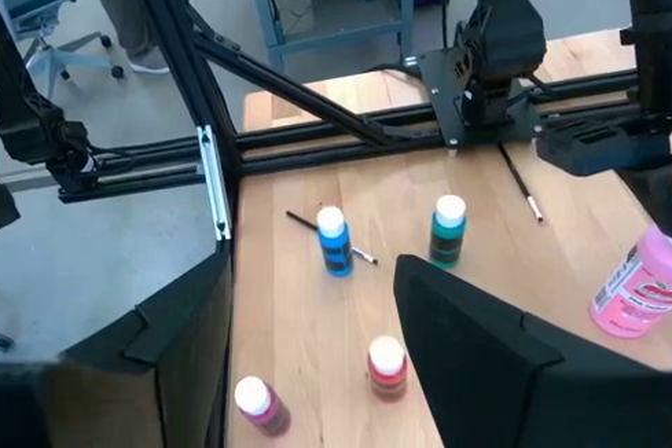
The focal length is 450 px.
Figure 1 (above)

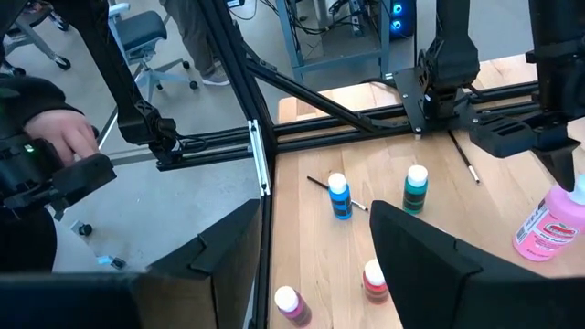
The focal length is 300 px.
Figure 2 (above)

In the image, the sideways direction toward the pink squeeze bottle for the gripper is right.
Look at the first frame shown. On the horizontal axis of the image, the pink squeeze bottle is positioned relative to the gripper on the right.
